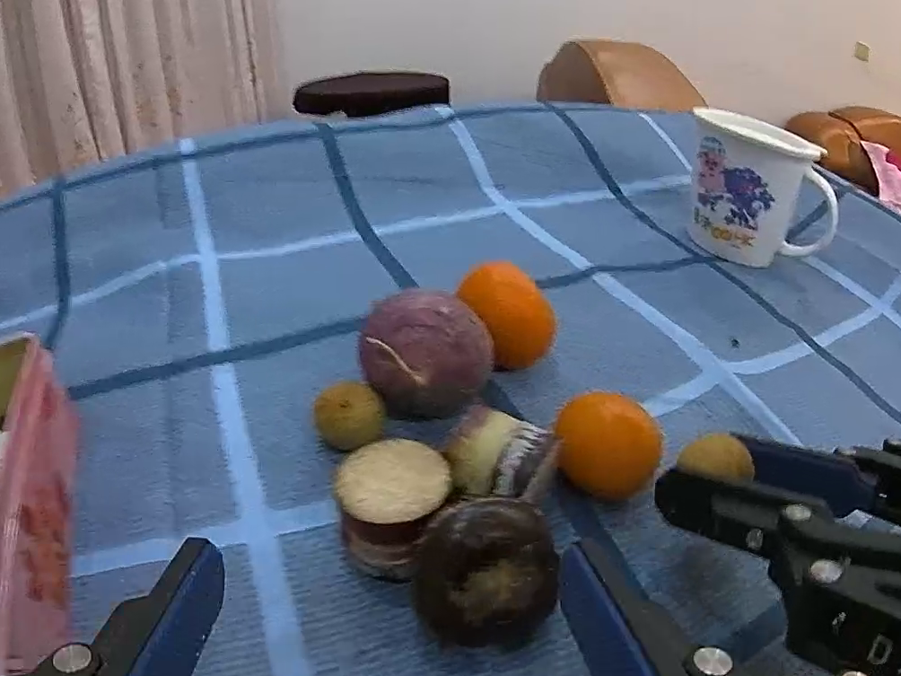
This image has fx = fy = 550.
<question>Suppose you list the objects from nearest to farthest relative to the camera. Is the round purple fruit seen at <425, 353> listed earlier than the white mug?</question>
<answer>Yes</answer>
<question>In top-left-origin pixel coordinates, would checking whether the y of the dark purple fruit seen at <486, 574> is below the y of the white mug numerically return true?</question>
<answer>No</answer>
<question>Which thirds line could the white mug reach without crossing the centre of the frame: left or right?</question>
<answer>Right</answer>
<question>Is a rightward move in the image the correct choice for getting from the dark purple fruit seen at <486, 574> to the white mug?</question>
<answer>Yes</answer>
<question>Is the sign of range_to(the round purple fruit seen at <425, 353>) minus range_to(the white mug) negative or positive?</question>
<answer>Negative</answer>
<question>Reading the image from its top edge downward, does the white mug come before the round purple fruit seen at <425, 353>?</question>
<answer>Yes</answer>
